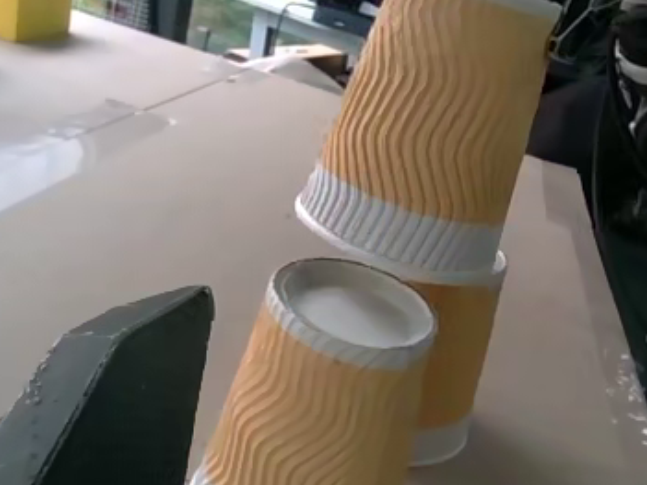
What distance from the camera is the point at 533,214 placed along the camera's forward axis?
60.0 cm

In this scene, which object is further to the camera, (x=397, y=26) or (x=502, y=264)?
(x=502, y=264)

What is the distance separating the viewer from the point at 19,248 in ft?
1.152

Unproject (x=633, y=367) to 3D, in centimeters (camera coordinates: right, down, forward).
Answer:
(17.4, 7.0, 38.9)

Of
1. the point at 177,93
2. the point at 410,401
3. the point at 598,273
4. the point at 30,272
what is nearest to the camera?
the point at 410,401

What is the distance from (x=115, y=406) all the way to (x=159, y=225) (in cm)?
33.9

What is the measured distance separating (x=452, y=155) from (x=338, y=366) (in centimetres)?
7.3

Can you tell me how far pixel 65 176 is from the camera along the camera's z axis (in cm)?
43.3

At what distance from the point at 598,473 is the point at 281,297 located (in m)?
0.179

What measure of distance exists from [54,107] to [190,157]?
10.5cm

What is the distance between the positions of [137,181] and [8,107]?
0.129 m

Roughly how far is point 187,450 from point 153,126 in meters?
0.481

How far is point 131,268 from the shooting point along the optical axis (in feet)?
1.171

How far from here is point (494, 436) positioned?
30.6 centimetres

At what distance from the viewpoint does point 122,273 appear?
35.2cm

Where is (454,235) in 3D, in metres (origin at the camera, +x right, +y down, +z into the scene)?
(0.042, -0.002, 0.228)

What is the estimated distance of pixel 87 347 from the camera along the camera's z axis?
75 mm

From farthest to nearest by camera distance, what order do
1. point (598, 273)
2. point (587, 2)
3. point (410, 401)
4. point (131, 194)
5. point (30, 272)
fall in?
1. point (598, 273)
2. point (131, 194)
3. point (30, 272)
4. point (587, 2)
5. point (410, 401)

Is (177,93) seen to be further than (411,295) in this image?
Yes

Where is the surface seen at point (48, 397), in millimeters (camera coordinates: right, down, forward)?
(-25, 14, 69)

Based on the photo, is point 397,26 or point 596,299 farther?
point 596,299

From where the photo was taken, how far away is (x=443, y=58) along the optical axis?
0.210 metres

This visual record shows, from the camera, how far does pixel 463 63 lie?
20.9cm
